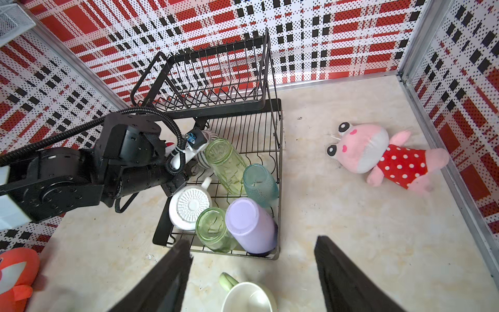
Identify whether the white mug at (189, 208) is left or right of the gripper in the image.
Left, that's it.
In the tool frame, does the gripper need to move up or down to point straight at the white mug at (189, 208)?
To aim directly at the white mug at (189, 208), the end effector must shift, in its own frame, down.
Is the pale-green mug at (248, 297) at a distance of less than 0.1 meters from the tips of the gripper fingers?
no
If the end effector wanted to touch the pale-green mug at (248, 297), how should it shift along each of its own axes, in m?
Go 0.007 meters left, 0.290 meters down and 0.121 meters forward.
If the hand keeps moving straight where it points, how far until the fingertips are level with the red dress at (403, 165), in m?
Roughly 0.252 meters ahead of the tips.
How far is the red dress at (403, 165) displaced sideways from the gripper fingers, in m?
I'd say 0.312 meters right.
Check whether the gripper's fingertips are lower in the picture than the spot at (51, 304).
No.
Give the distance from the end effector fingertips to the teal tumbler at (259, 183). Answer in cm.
My estimate: 26.0 centimeters.
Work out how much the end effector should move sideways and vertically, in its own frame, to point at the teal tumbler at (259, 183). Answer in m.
The sideways and vertical offset from the gripper's axis to the teal tumbler at (259, 183) is 0.014 meters right and 0.121 meters down.
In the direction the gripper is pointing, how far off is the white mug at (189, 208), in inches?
About 9.2 inches, forward only.
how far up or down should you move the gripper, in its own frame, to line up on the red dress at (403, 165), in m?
The TCP, moving up or down in the gripper frame to center on the red dress at (403, 165), needs to go 0.094 meters down.
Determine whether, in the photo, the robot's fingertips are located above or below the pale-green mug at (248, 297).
In the photo, the robot's fingertips are above the pale-green mug at (248, 297).
